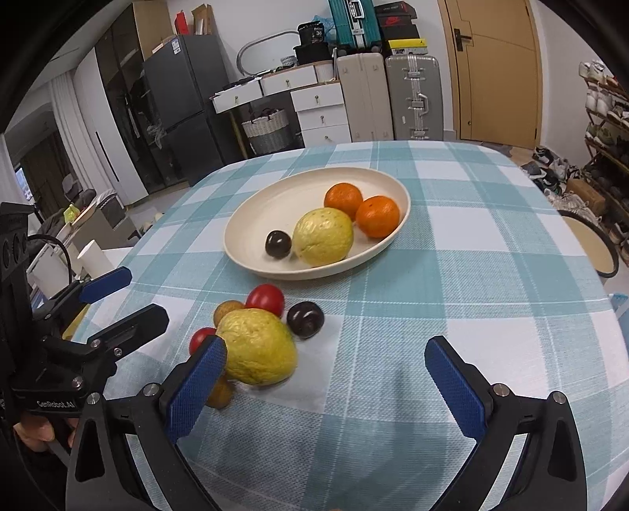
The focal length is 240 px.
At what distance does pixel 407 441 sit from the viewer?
10.4 cm

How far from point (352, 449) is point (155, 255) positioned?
0.366 meters

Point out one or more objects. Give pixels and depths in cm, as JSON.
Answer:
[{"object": "yellow fruit", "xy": [257, 346], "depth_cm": 11.9}, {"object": "plate", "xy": [251, 220], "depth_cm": 28.0}]

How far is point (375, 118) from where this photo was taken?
4.404 ft

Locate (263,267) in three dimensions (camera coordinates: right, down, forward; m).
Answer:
(-0.058, -0.005, 0.223)

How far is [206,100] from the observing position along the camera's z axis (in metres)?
1.373

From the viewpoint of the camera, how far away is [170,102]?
1.329 m

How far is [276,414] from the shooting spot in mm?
130

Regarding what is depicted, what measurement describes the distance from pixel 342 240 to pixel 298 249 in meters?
0.035

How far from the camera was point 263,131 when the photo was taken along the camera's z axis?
58.49 inches

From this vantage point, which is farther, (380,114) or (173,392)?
(380,114)

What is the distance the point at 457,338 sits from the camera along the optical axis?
5.53 inches

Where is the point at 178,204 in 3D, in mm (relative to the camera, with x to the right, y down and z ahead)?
(-321, -149, 440)

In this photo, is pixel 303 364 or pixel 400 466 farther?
pixel 303 364

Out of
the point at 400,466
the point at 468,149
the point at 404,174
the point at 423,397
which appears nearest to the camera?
the point at 400,466

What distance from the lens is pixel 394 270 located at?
0.638ft

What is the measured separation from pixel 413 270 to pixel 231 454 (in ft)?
0.632

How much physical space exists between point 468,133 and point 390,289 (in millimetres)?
2205
